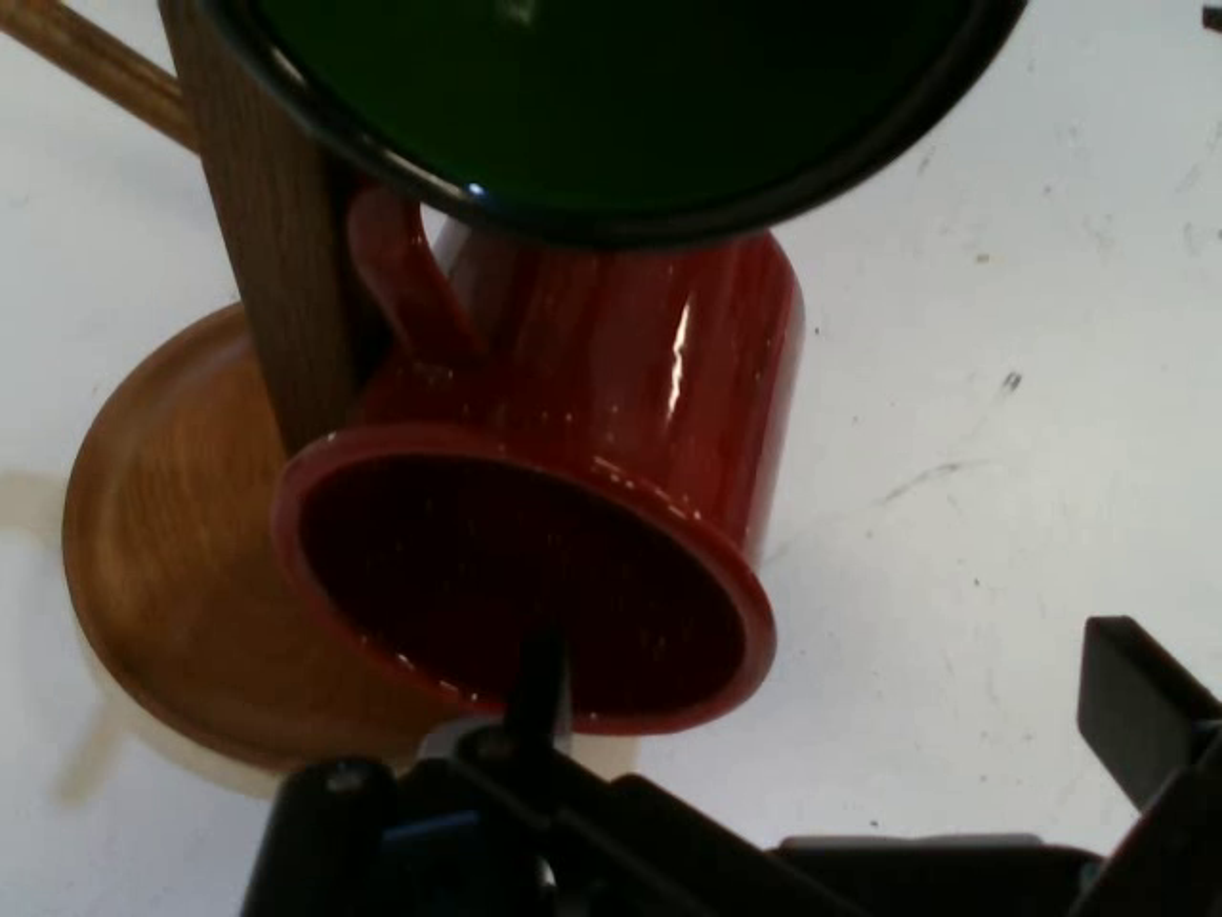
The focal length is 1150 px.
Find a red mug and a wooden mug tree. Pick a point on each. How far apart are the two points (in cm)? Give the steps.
Red mug: at (558, 453), depth ≈ 18.9 cm
Wooden mug tree: at (188, 616), depth ≈ 29.2 cm
Gap across the image ≈ 10.6 cm
Depth gap = 29.2 − 18.9 = 10.3 cm
Straight-line distance = √(gap across the image² + depth gap²) = √(10.6² + 10.3²) = 14.8 cm
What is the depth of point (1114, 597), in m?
0.33
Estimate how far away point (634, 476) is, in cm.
19.1
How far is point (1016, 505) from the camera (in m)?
0.34
